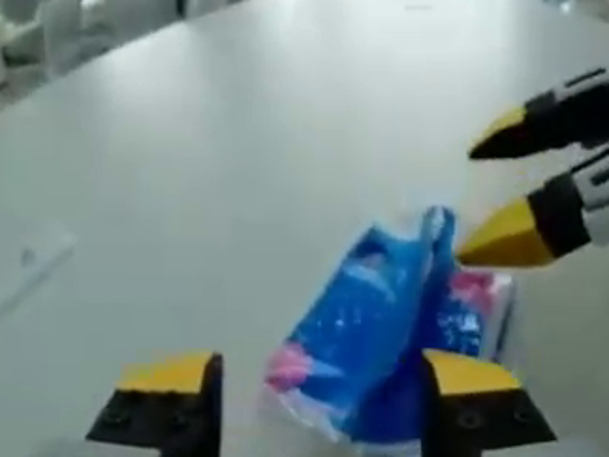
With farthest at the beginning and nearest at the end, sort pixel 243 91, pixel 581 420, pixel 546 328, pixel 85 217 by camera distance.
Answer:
pixel 243 91
pixel 85 217
pixel 546 328
pixel 581 420

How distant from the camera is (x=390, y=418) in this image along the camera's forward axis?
15.6 cm

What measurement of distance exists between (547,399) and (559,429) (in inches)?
0.74

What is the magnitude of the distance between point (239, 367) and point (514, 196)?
9.34 inches

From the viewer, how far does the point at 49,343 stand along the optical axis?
0.223 m

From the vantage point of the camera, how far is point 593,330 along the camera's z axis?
187 millimetres

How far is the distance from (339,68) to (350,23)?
0.957 feet

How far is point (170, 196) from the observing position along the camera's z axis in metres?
0.333

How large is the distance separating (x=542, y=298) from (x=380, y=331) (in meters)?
0.117

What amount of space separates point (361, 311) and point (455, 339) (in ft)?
0.175

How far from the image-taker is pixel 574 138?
18.0 cm

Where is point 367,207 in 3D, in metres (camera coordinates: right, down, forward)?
(0.047, -0.015, 0.296)

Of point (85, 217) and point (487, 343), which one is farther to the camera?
point (85, 217)

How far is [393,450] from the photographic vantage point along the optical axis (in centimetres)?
14.7

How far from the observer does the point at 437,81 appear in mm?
466

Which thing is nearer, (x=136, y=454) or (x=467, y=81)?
(x=136, y=454)

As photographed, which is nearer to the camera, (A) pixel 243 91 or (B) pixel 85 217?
(B) pixel 85 217

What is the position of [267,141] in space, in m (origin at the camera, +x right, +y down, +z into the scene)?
(-0.036, -0.085, 0.387)

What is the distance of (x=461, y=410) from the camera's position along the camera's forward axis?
0.270ft

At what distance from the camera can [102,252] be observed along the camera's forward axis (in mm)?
287

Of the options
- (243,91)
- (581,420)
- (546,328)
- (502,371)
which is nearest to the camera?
(502,371)

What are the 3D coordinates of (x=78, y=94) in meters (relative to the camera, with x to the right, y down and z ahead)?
(-0.413, -0.230, 0.608)

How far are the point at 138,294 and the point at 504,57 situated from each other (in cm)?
59.3
